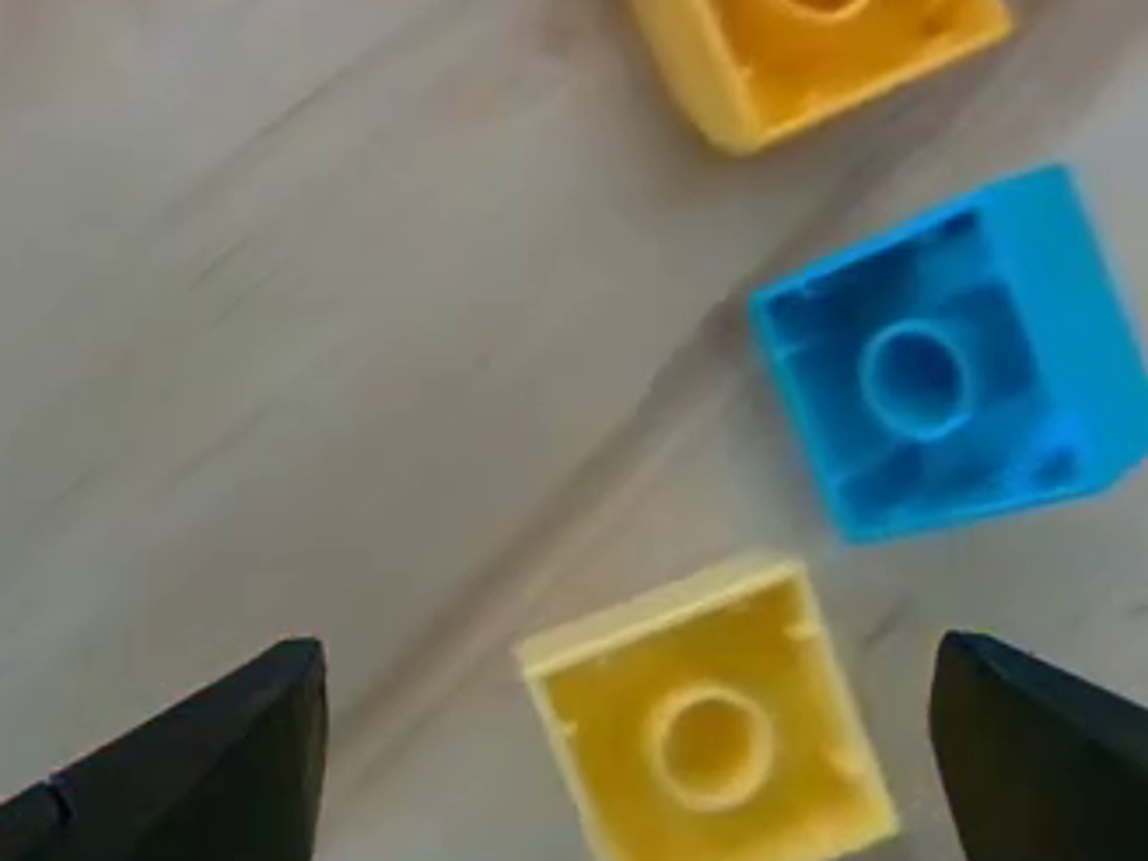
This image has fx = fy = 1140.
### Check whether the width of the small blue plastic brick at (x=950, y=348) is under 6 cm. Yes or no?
Yes

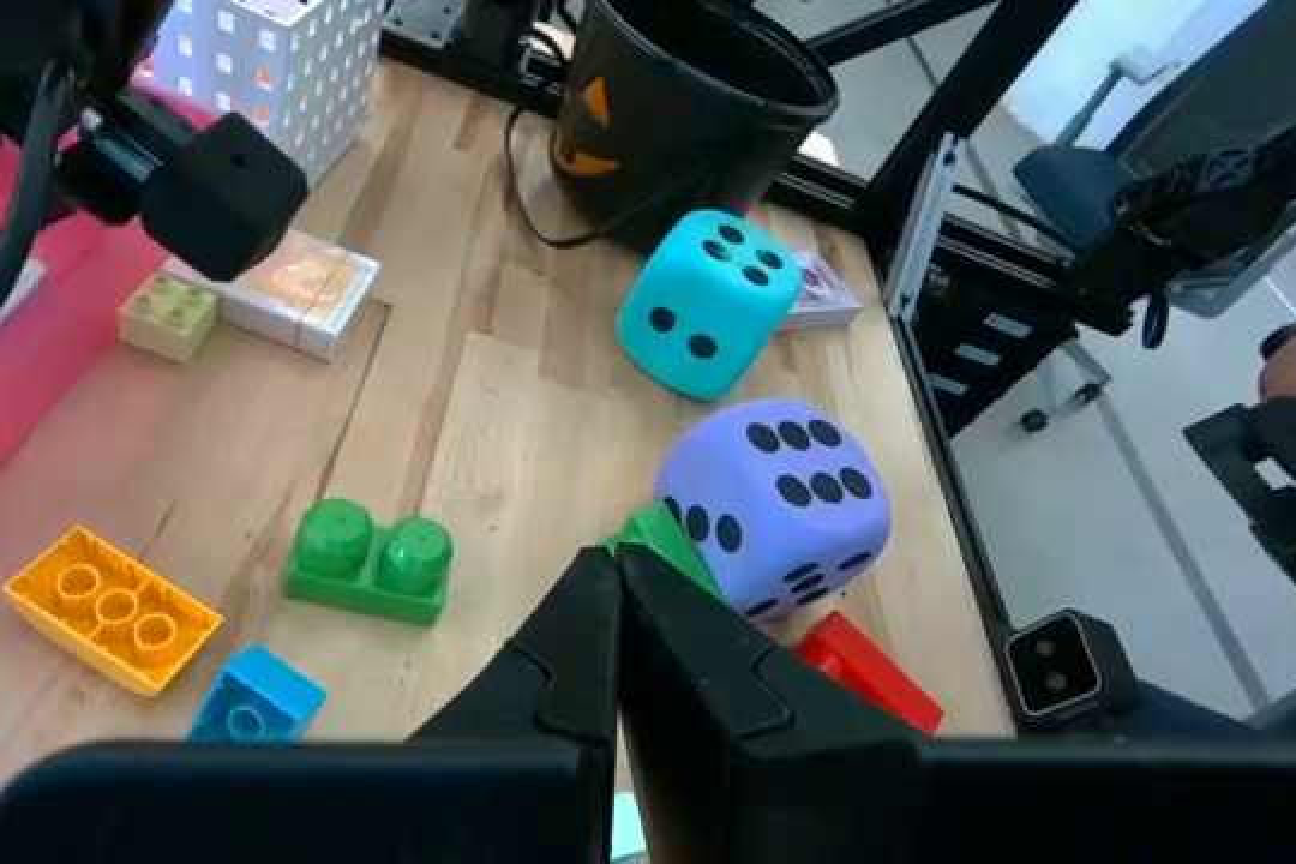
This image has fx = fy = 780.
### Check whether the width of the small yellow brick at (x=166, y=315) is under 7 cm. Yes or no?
Yes

